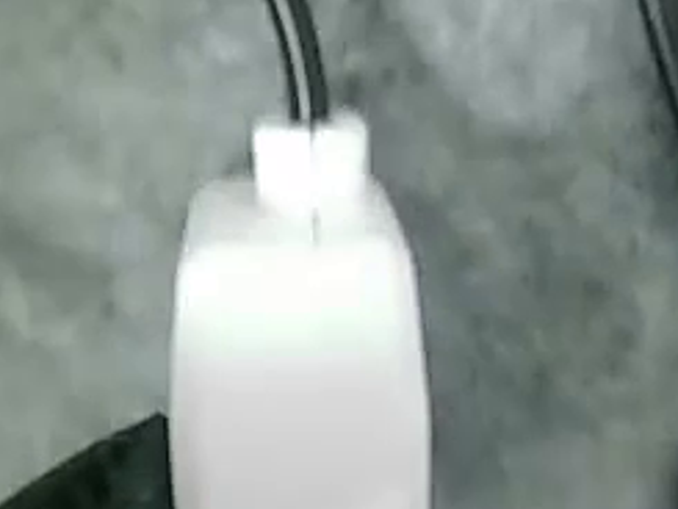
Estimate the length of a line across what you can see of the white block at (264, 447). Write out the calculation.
Actual span ≈ 2.1 cm
Edges: (173, 450), (430, 442)
Apparent span = √((430 - 173)² + (450 - 442)²) = 257 px
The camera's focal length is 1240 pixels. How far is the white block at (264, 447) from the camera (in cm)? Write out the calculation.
Depth = focal length × actual span / apparent span = 1240 × 2.1 / 257 = 10.1 cm
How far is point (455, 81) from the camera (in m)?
0.114
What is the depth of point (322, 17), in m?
0.112
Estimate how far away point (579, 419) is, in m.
0.127
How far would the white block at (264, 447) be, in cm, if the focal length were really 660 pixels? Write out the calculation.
Depth = focal length × actual span / apparent span = 660 × 2.1 / 257 = 5.4 cm
